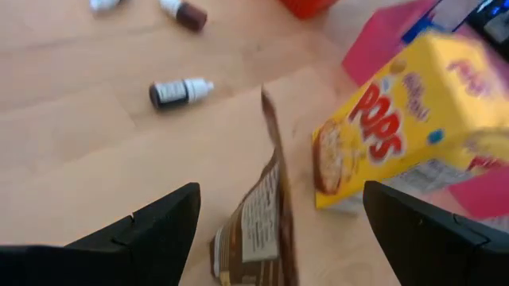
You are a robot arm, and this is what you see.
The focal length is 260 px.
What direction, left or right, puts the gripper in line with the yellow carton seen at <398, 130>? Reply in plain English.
From what I can see, right.

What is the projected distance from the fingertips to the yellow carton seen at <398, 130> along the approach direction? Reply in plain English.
44 millimeters or so.

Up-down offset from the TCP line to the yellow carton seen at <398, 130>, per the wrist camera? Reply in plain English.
Shift 13 millimeters up to line up.

